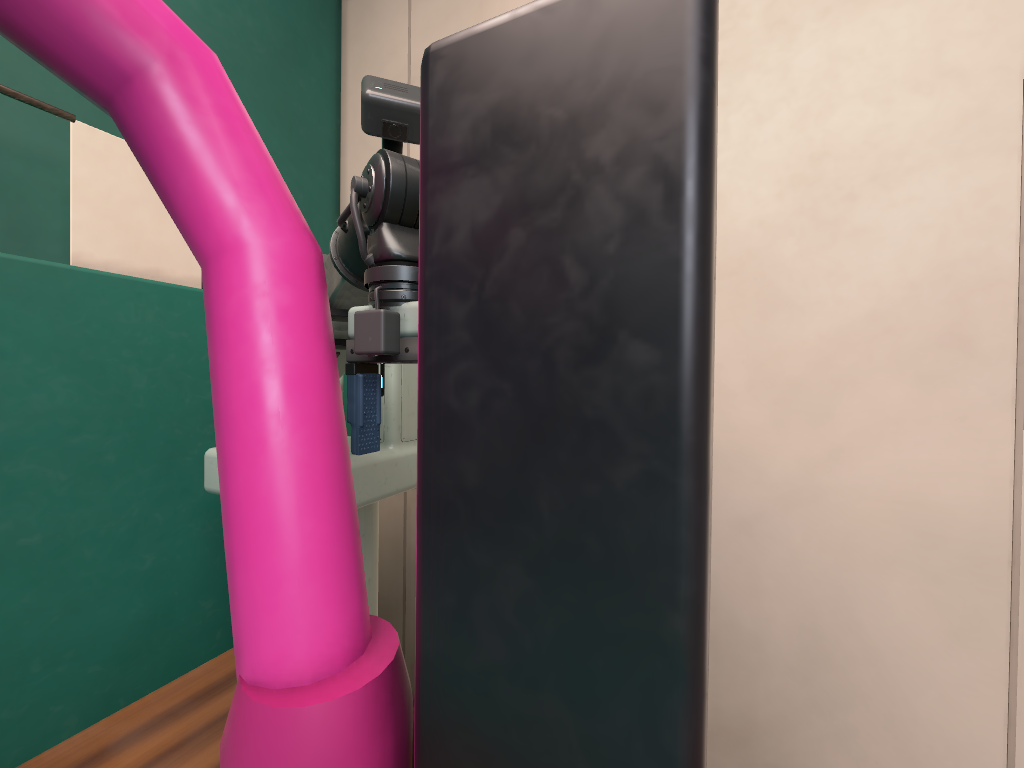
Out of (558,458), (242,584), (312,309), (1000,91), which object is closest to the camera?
(558,458)

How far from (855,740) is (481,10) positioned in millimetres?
1962

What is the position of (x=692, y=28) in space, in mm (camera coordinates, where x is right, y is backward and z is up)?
(82, -191, 161)

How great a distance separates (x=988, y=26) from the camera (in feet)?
2.461

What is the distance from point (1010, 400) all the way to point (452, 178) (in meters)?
1.046

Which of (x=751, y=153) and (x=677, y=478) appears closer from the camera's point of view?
(x=677, y=478)

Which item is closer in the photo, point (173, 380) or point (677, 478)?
point (677, 478)

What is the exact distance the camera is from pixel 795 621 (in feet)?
2.885

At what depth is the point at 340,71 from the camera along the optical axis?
144.3 cm

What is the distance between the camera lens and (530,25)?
22.4 centimetres

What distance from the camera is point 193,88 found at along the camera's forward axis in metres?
0.280

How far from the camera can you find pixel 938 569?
782 millimetres

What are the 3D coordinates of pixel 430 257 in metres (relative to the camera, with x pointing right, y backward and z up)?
(-0.049, -0.252, 0.076)

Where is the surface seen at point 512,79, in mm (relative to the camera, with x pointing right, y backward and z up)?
(0, -228, 165)

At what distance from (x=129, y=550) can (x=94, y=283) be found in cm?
50.0

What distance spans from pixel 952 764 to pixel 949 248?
0.948 metres

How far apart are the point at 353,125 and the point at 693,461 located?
5.372 ft

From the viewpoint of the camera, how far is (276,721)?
0.793 ft

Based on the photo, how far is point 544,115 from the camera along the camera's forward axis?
0.220 m

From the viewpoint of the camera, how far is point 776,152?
89.0 centimetres

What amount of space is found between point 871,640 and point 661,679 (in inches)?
37.96

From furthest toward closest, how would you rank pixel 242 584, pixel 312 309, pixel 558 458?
1. pixel 312 309
2. pixel 242 584
3. pixel 558 458

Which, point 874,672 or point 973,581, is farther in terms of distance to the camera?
point 874,672
